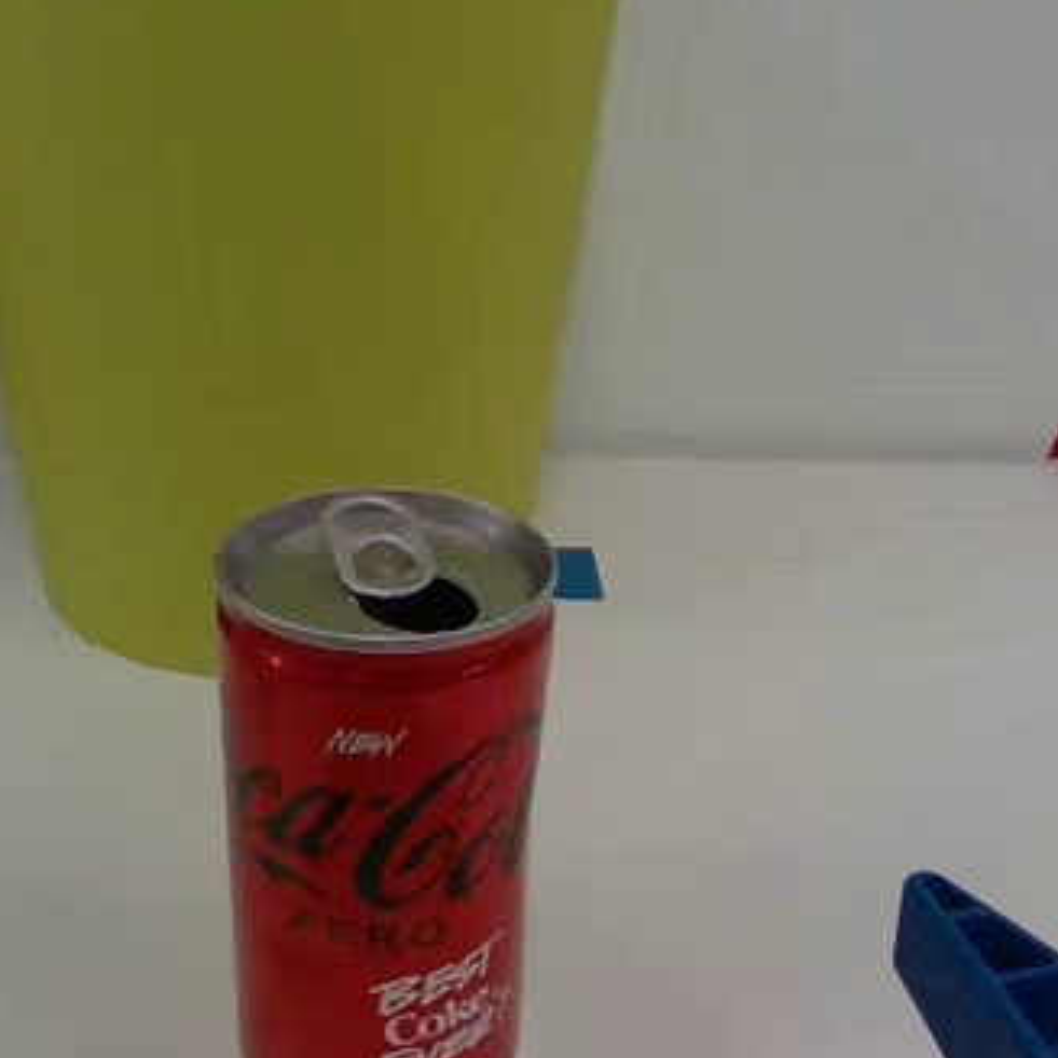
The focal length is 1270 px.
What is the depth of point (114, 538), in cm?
34.7
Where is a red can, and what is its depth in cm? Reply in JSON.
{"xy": [383, 813], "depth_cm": 18.4}
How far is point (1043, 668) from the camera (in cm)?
37.6
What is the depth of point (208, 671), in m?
0.36
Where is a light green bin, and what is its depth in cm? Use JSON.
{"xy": [257, 137], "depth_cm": 28.1}
